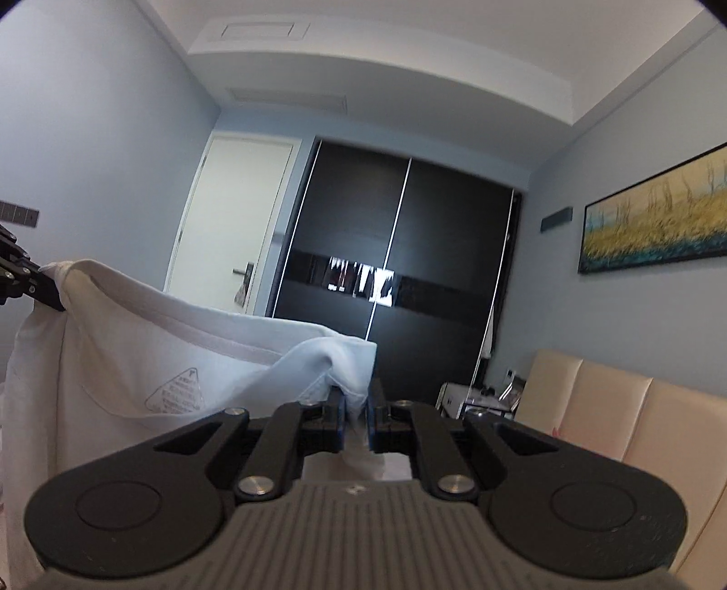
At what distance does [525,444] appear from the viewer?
0.072 meters

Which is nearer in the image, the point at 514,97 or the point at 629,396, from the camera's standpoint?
the point at 629,396

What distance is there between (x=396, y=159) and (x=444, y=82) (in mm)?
879

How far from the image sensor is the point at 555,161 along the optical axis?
2151 mm

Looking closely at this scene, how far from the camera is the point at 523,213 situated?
102.74 inches

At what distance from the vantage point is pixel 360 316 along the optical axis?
101.48 inches

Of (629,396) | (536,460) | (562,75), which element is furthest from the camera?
(562,75)

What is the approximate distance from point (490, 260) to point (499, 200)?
0.534 m

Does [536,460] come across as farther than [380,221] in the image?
No

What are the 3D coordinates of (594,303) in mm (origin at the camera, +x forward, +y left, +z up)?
(1483, -1182, 57)

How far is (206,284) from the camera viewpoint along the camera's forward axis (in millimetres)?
2579

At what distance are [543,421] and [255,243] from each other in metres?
2.353

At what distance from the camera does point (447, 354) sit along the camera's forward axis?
254.6cm

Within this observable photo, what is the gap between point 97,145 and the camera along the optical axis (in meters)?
1.324

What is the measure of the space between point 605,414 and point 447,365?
1.531 metres

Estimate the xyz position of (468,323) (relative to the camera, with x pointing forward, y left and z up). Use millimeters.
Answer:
(2557, -798, -71)

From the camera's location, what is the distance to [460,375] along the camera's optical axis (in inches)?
100.07

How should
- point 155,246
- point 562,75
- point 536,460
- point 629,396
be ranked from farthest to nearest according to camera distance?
1. point 155,246
2. point 562,75
3. point 629,396
4. point 536,460

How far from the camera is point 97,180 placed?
1422 millimetres

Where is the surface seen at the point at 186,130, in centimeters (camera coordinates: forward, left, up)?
(219.5, 141.6, 146.7)

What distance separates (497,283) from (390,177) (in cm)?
120.0

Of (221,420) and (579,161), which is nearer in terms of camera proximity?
(221,420)

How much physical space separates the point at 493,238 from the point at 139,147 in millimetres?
2706
